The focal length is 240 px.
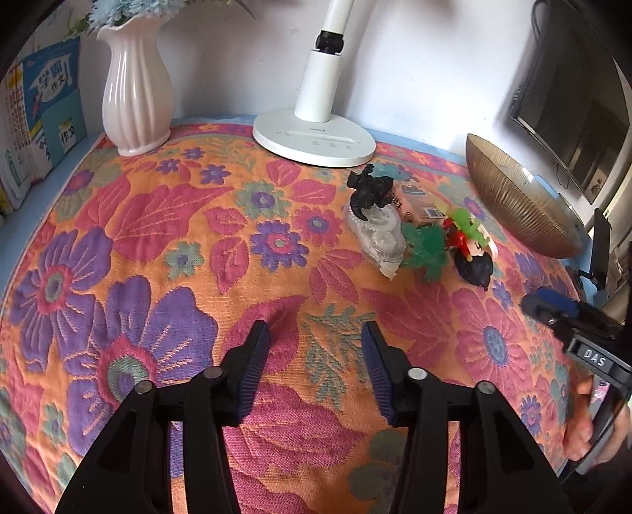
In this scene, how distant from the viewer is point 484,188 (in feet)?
0.830

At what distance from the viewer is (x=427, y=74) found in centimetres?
30.0

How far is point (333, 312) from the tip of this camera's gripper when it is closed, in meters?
0.018

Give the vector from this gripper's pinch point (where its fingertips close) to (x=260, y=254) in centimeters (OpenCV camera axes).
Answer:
(-3.5, -4.2, 2.8)

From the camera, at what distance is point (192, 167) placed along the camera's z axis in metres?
0.198

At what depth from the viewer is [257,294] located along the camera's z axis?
14.0 centimetres

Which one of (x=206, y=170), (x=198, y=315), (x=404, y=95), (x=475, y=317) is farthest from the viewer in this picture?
(x=404, y=95)

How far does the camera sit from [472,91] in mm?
317

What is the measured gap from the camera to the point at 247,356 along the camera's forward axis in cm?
8.7

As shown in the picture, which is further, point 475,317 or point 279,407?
point 475,317

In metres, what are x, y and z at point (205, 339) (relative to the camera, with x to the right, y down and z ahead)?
(-0.057, 0.040, 0.116)

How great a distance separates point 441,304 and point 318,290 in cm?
9.5

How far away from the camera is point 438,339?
0.472 ft

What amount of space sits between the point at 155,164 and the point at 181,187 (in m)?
0.058

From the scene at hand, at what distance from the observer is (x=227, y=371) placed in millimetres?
76

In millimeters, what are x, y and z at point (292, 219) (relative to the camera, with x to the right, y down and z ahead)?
(-16, -34, 184)

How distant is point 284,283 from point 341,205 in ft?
0.313

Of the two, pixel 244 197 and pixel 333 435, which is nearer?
pixel 333 435

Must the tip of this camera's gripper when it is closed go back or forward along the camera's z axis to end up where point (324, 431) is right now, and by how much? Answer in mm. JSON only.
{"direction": "back", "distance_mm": 31}

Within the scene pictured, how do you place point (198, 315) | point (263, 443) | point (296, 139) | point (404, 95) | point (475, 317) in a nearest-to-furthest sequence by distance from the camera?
point (263, 443) → point (198, 315) → point (475, 317) → point (296, 139) → point (404, 95)

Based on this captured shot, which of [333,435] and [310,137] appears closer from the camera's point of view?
[333,435]

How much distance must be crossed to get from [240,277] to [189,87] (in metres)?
0.348

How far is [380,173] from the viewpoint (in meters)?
0.259

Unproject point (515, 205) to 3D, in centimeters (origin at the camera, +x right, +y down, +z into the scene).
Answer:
(23.8, -6.9, 20.5)

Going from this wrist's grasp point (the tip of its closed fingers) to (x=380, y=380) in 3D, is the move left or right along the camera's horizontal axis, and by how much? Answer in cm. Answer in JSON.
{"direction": "right", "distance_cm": 2.6}

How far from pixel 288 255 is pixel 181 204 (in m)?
0.098

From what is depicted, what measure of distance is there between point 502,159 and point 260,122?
0.441m
